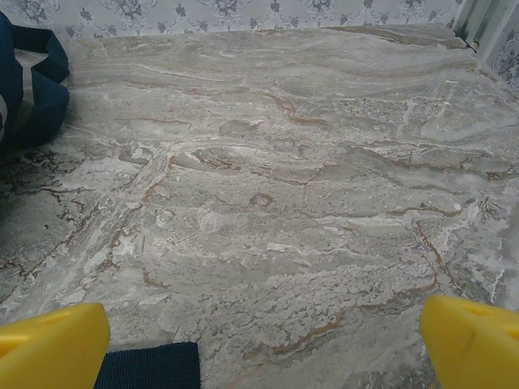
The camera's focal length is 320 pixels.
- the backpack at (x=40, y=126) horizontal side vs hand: left
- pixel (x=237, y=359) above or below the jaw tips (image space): below
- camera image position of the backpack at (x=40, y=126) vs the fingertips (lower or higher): higher
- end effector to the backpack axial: 6.3in
